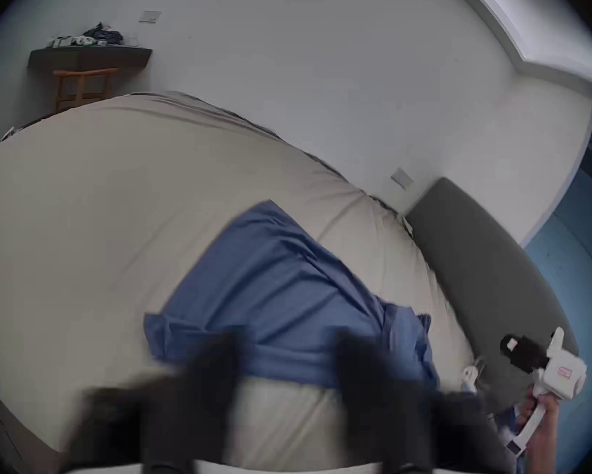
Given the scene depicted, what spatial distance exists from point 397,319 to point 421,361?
139mm

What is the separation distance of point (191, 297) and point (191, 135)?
62.5cm

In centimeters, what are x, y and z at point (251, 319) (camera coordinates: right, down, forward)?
(-6.9, 13.0, 30.4)

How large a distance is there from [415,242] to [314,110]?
3.638ft

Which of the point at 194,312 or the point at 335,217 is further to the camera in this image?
the point at 335,217

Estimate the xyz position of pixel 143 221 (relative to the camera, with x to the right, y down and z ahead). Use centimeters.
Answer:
(-27.8, -3.0, 30.7)

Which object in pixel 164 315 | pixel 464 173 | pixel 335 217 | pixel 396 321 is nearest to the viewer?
pixel 164 315

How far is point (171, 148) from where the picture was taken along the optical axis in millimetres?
509

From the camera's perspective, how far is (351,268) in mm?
576

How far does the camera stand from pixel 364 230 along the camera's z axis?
0.852 metres

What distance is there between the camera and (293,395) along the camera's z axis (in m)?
0.242

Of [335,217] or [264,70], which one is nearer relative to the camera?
[335,217]

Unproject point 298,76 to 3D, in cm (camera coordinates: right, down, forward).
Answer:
(2.2, -94.5, 97.0)

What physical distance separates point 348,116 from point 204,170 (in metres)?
1.005

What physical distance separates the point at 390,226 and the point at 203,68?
1.527m

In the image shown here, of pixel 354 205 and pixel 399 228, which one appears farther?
pixel 399 228

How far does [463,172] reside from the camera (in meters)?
1.128

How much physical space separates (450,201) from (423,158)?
35.9 centimetres

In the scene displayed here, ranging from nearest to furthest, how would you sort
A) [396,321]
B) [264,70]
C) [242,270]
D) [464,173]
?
1. [242,270]
2. [396,321]
3. [264,70]
4. [464,173]

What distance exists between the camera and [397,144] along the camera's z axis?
1.196m

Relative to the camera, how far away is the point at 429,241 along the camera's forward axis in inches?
46.85

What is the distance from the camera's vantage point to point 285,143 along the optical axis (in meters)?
1.190

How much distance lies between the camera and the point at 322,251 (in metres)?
0.491
